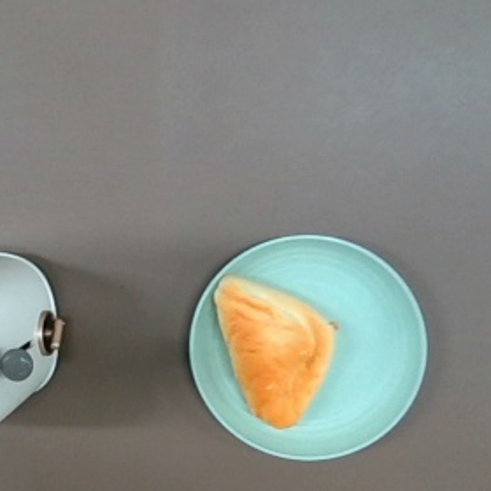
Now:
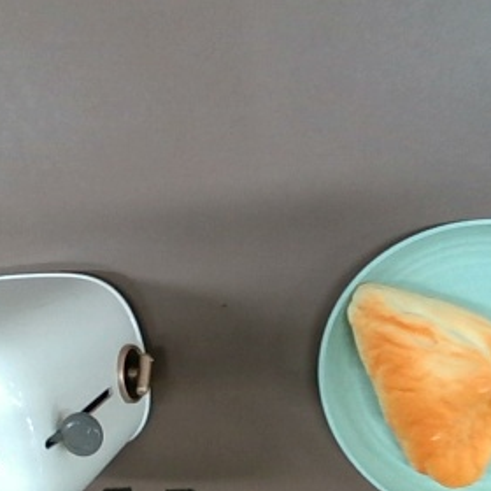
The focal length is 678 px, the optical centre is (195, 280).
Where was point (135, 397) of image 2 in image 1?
[49, 351]
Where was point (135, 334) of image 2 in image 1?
[51, 304]
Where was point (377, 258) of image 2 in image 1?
[237, 257]
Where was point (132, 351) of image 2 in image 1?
[49, 316]
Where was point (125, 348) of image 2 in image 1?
[44, 313]
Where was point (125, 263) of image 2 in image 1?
[46, 249]
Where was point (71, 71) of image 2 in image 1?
[17, 95]
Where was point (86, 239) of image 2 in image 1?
[16, 227]
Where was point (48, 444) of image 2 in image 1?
out of view
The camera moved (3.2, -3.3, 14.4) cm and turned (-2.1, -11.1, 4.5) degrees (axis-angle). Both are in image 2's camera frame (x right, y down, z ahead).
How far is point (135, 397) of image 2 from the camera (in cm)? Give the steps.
Same point in image 1: (49, 351)
Lens distortion: small
Without the rotation = (49, 351) rotated by (2.1, 11.1, -4.5) degrees = (188, 331)
Shift in y = 331 − 397 = -66 px
Pixels from centre = 331 − 280 = 51 px
Depth = (focal length × move down − pixels from centre × move ahead) / shift = (678 × (-3.3) − 51 × 14.4) / (-66) = (-2237.4 − 734.4) / (-66) = -2971.8 / (-66) = 45.0 cm
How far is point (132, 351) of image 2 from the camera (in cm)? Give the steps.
Same point in image 1: (49, 316)
Lens distortion: small
Without the rotation = (49, 316) rotated by (2.1, 11.1, -4.5) degrees = (185, 297)
Shift in y = 297 − 351 = -54 px
Pixels from centre = 297 − 280 = 17 px
Depth = (focal length × move down − pixels from centre × move ahead) / shift = (678 × (-3.3) − 17 × 14.4) / (-54) = (-2237.4 − 244.8) / (-54) = -2482.2 / (-54) = 46.0 cm
